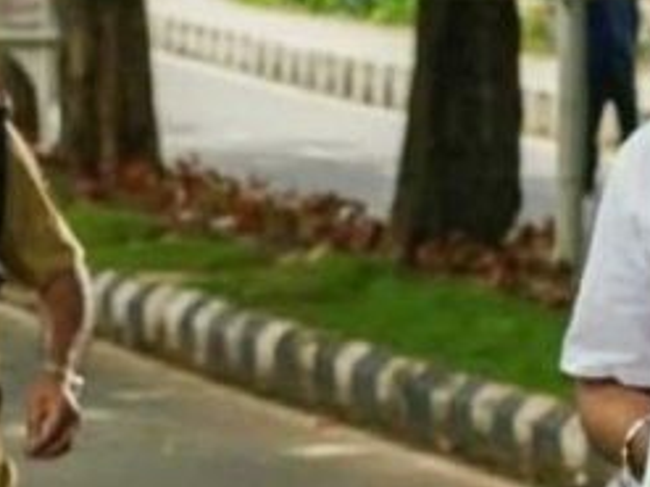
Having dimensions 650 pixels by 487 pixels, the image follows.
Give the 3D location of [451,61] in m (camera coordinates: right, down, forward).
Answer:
(0.50, -0.72, 18.75)

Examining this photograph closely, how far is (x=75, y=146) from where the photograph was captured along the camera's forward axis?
24.0 meters

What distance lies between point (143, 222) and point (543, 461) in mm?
7060

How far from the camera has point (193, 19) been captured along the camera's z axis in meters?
42.6

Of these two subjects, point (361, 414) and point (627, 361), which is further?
point (361, 414)

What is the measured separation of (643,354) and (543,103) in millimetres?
25828

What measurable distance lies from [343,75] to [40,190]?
2928cm

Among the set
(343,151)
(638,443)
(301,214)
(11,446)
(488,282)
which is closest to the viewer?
(638,443)

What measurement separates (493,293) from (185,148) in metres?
13.9

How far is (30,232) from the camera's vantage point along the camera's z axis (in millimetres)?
7600

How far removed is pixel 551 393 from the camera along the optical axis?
14.3 meters

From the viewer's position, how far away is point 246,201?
72.3 ft

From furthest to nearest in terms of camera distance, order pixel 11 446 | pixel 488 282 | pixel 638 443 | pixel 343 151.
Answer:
1. pixel 343 151
2. pixel 488 282
3. pixel 11 446
4. pixel 638 443

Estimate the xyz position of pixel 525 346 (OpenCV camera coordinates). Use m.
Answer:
(0.64, 0.33, 15.35)

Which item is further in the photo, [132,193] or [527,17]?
[527,17]

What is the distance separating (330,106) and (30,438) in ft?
91.8

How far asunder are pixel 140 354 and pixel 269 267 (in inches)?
36.0

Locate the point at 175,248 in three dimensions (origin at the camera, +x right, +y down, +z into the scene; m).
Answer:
(-0.62, 0.02, 19.51)

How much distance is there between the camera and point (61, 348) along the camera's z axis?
7.78 m

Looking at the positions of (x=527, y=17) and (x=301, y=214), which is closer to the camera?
(x=301, y=214)

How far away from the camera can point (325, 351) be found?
16.0 metres

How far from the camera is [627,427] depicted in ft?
19.8

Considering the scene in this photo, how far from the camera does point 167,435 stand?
15.4 m
